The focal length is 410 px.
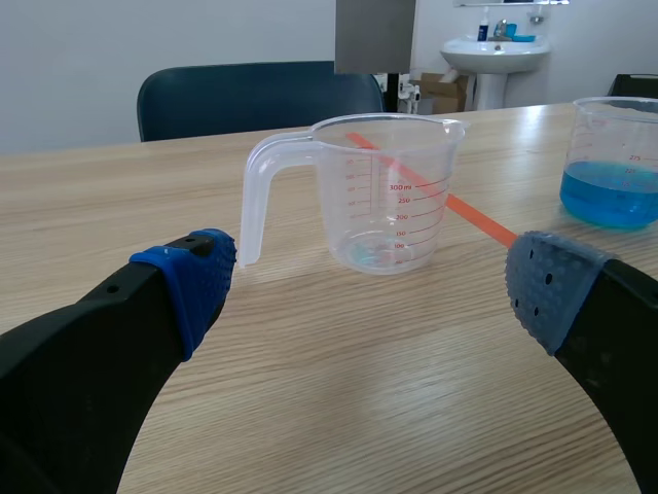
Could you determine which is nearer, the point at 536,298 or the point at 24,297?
the point at 536,298

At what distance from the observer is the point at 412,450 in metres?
0.158

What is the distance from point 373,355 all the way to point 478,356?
0.052 m

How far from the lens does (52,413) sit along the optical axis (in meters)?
0.062

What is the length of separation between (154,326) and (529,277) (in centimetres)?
9.4

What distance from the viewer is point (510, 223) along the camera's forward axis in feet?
1.082

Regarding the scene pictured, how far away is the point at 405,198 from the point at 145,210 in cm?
24.7

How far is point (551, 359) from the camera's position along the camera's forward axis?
0.198m

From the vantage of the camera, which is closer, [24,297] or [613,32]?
[24,297]

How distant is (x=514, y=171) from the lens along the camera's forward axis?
0.440 metres

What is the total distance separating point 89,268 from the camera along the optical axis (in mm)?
276

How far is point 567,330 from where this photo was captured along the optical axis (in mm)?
94

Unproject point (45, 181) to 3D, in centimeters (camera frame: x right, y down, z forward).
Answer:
(-30.6, -7.8, 42.7)

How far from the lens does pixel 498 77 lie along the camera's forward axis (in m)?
2.174

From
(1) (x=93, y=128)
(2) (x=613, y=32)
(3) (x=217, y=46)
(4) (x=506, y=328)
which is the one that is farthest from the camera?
(2) (x=613, y=32)

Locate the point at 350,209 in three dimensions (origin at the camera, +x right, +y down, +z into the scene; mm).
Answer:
(10, -26, 234)

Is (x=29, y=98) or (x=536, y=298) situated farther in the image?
(x=29, y=98)

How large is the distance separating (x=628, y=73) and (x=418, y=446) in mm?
2726

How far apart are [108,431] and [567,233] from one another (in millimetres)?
333

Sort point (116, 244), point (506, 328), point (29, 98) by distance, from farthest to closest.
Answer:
point (29, 98) > point (116, 244) > point (506, 328)

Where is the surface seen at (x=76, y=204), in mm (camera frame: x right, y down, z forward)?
(-239, -47, 374)

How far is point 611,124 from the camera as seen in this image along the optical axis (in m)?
0.283

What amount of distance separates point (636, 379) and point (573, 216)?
0.305 m
